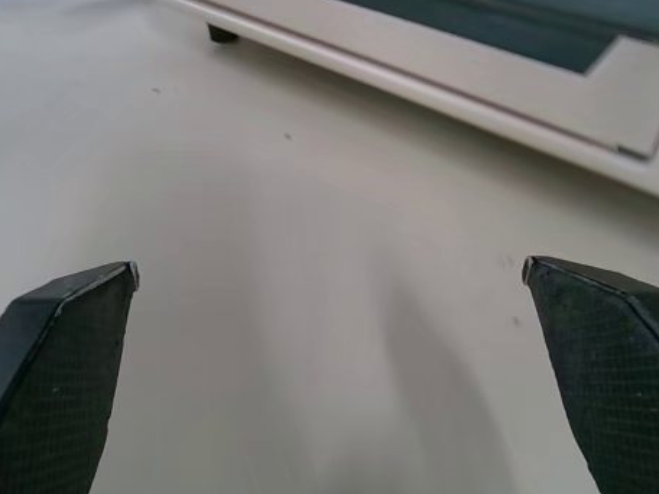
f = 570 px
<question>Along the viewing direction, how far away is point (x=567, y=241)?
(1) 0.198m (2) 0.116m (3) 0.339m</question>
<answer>(1) 0.198m</answer>
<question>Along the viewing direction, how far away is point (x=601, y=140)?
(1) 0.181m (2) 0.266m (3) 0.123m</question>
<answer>(1) 0.181m</answer>
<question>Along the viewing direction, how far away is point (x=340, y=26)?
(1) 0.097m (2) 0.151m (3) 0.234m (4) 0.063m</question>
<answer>(3) 0.234m</answer>
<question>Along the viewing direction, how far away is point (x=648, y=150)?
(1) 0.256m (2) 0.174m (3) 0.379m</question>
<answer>(2) 0.174m</answer>
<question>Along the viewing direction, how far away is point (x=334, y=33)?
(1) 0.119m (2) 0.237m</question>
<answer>(2) 0.237m</answer>
